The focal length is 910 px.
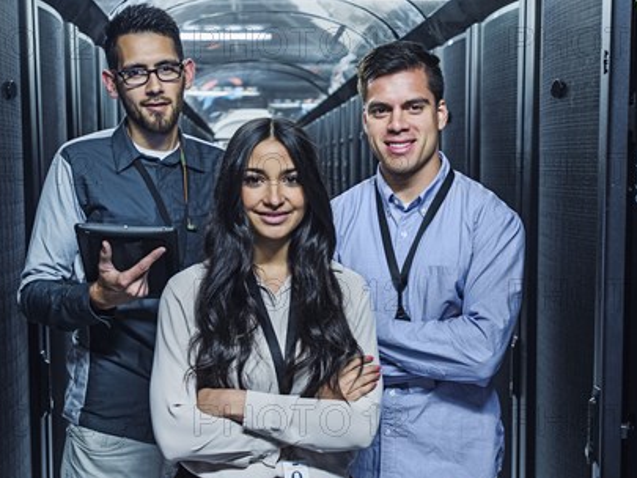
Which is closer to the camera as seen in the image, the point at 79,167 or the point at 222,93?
the point at 79,167

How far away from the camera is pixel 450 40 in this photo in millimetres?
3562

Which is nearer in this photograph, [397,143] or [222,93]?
[397,143]

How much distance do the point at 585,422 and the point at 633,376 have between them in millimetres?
245

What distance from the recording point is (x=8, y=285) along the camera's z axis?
8.45 ft

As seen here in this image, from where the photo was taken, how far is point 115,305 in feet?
7.14

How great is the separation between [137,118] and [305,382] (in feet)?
2.74

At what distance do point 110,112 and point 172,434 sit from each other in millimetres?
2543

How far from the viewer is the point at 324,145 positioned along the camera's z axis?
9.87 m

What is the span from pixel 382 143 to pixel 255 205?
45 cm

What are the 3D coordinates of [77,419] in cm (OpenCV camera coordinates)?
(-63, 47, 240)

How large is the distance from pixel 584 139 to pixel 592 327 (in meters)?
0.51

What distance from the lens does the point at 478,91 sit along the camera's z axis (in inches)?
131

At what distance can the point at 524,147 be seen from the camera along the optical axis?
2.89 meters

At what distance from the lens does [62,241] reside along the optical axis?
2.31 m

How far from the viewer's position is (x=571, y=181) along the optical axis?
2.52 metres

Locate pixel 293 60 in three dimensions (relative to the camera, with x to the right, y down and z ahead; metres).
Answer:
(-0.16, -1.16, 5.93)

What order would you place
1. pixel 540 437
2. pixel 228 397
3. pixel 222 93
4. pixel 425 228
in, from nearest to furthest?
pixel 228 397 → pixel 425 228 → pixel 540 437 → pixel 222 93

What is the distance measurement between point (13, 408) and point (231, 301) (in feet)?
3.37

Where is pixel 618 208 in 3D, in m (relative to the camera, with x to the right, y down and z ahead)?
(0.70, -0.07, 2.11)

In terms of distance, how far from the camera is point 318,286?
209 cm

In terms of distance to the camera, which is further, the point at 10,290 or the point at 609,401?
the point at 10,290

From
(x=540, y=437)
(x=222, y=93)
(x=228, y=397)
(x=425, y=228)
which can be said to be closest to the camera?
(x=228, y=397)
